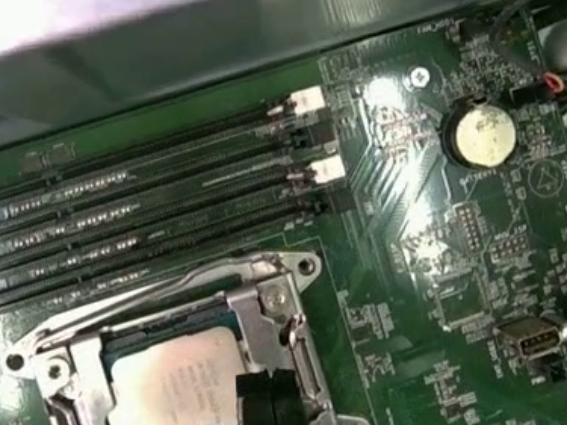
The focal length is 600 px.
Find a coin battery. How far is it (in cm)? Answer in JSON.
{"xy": [480, 133], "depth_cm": 18.7}
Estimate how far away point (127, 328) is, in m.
0.182
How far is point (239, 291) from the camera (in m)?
0.182
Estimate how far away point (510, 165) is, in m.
0.195
